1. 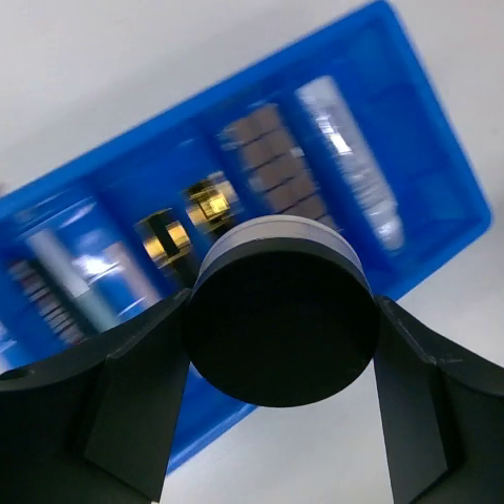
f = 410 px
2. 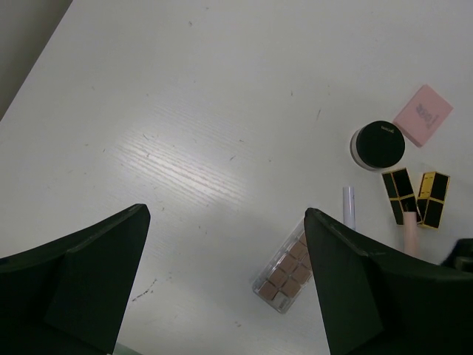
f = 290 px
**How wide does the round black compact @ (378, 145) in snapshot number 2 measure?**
~7 cm

